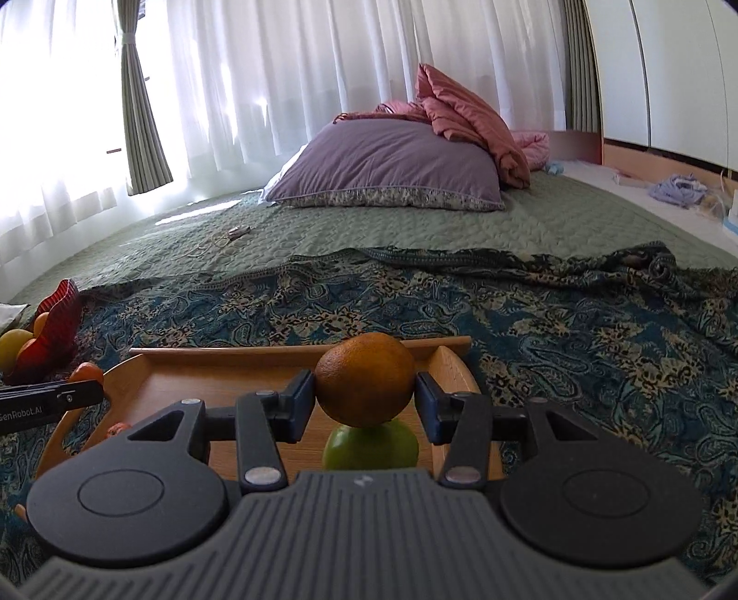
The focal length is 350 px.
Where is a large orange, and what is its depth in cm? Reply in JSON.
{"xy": [365, 378], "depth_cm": 12.9}
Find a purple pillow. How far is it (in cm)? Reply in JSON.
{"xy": [365, 161], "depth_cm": 86.9}
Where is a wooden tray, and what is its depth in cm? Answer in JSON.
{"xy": [157, 378], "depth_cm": 31.4}
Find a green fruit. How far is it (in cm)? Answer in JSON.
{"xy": [388, 444], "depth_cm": 16.7}
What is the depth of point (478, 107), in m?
0.905
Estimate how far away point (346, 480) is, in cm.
5.6
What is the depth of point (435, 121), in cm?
87.1
